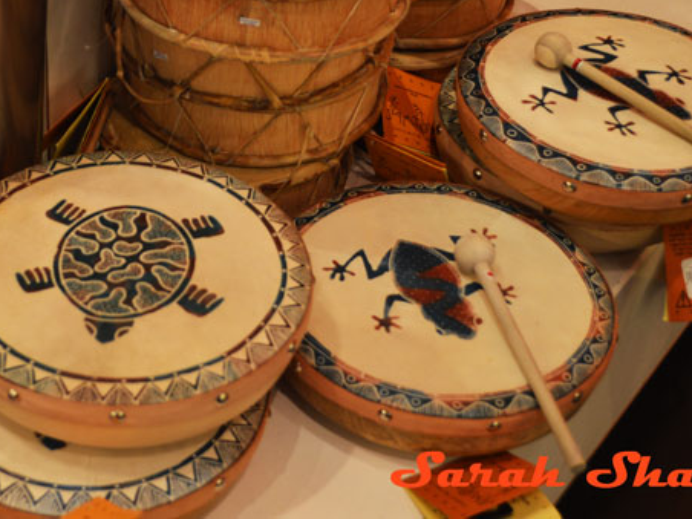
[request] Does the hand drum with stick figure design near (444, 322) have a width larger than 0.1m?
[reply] yep
